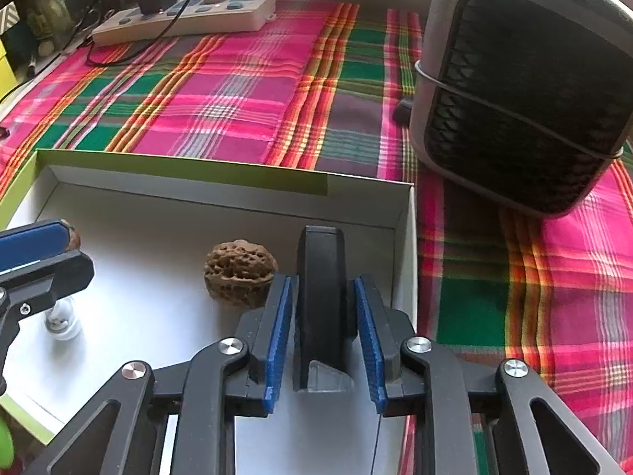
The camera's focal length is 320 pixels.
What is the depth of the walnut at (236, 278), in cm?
12.9
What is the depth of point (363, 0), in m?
0.377
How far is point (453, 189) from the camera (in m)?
0.177
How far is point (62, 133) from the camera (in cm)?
21.8
